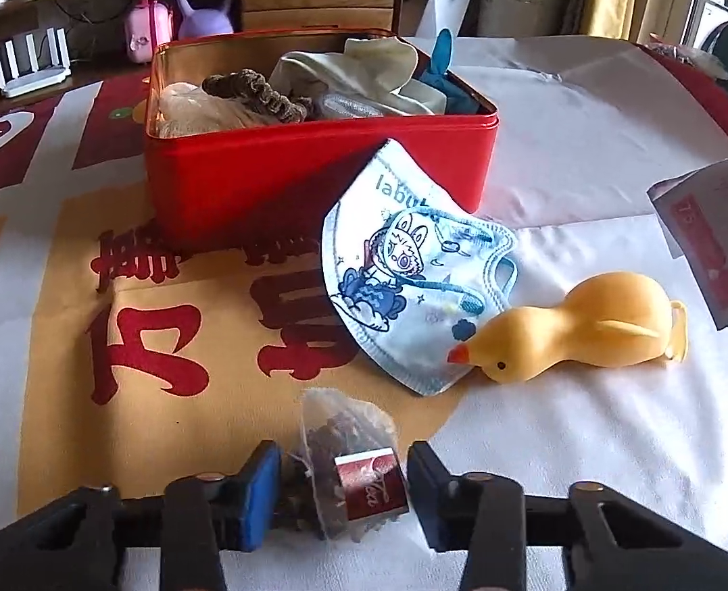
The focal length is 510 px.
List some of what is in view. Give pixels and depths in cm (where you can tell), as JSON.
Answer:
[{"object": "printed face mask", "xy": [403, 281], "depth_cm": 20.4}, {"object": "mesh tea bag", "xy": [341, 477]}, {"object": "red label", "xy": [375, 489], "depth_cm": 12.9}, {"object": "red tin box", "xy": [316, 179], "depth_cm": 22.7}, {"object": "yellow rubber duck", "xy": [572, 327], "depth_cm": 18.5}]

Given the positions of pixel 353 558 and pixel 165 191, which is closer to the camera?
pixel 353 558

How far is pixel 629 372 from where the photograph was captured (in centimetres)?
19.6

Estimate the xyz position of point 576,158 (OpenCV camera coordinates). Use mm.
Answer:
(163, -107, 355)

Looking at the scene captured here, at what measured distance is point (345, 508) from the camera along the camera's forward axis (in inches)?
5.07

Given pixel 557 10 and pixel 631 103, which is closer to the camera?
pixel 631 103

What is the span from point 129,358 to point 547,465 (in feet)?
0.529

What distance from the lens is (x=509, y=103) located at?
0.418m

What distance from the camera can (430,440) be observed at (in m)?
0.172

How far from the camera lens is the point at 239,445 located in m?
0.164

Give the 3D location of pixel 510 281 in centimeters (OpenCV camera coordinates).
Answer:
(6.8, -0.7, 22.7)

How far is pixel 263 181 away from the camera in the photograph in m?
0.220

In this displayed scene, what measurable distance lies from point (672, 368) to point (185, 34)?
1557mm

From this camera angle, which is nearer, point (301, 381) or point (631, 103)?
point (301, 381)

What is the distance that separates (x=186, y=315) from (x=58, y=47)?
1618mm

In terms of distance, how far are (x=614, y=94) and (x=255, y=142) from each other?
1.450 feet

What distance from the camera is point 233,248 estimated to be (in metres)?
0.239

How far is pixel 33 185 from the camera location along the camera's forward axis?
0.278 metres
